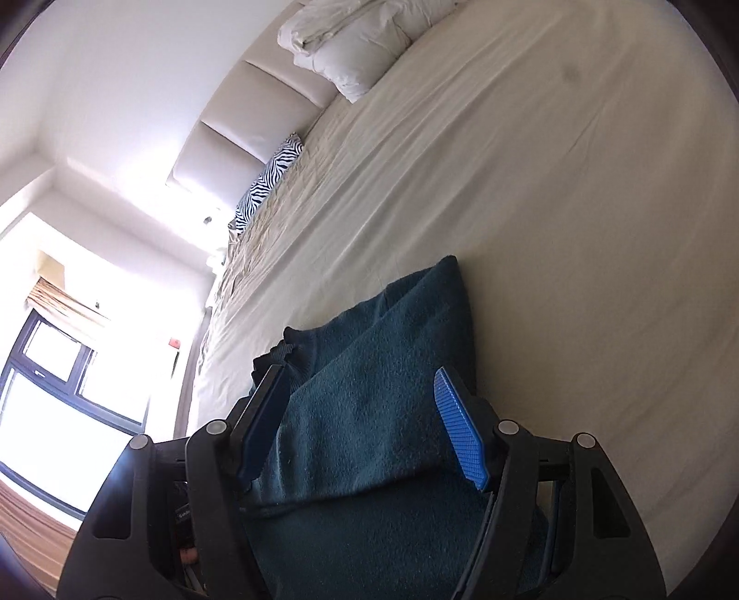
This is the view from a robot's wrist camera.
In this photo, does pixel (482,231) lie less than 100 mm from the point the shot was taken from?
no

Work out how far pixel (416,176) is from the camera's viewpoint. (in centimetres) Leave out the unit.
33.2

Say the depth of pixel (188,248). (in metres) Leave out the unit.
1.920

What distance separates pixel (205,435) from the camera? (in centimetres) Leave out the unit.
6.7

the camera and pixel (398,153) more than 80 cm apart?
no

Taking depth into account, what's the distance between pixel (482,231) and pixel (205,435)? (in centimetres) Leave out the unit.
23.6

